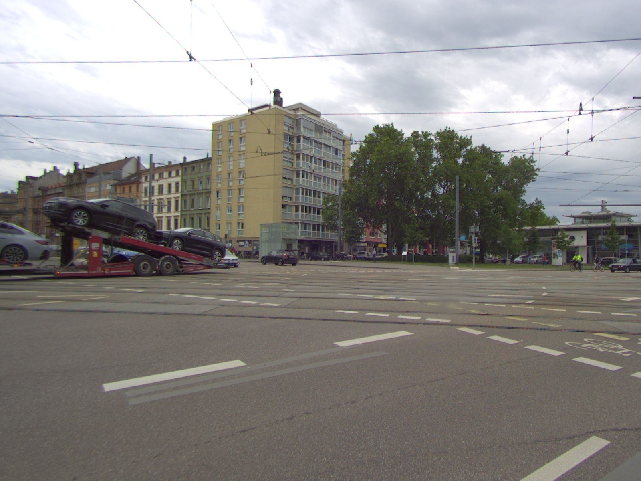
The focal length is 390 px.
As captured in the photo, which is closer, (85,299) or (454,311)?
(454,311)

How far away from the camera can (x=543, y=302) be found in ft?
32.9

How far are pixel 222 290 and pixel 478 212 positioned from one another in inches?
2429

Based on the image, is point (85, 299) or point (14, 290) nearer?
point (85, 299)

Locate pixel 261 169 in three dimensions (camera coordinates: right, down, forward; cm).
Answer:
(-920, -1066, 6263)

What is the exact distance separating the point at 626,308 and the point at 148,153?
35.5 meters

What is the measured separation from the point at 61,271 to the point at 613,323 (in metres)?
18.6

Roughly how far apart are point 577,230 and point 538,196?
21127 mm

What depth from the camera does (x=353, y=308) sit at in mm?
9058

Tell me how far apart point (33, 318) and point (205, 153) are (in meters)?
78.6

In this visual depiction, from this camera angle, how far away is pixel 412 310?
856cm

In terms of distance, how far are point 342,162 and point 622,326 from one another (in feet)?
232

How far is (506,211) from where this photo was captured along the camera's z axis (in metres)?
57.5

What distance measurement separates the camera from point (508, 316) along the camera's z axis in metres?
7.84

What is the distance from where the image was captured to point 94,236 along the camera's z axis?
17.6 metres

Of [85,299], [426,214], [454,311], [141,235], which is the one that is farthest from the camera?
[426,214]

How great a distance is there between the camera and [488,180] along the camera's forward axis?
56095mm

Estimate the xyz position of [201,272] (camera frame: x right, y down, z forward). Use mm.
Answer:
(-6073, 1582, 20718)

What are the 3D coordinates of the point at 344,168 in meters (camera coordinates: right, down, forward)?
(4.79, -13.39, 76.15)

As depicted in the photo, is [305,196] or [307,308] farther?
[305,196]

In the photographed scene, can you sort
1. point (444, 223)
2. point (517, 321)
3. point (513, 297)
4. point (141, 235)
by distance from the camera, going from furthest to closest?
point (444, 223)
point (141, 235)
point (513, 297)
point (517, 321)

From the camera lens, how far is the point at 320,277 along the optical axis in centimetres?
1809

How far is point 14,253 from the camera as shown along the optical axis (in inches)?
597
